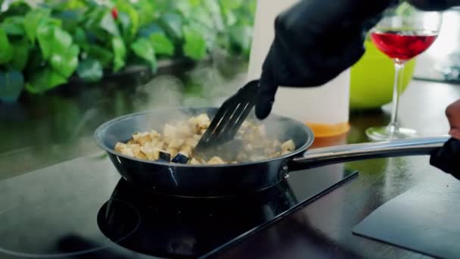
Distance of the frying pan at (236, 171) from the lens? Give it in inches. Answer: 33.7 inches.
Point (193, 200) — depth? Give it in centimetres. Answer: Estimated at 90.1 centimetres.
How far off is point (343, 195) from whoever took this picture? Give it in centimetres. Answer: Its depth is about 93.5 centimetres.
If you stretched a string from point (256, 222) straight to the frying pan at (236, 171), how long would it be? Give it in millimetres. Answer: They're about 62 millimetres apart.
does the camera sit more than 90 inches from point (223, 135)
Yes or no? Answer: No
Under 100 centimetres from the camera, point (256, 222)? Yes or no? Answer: Yes
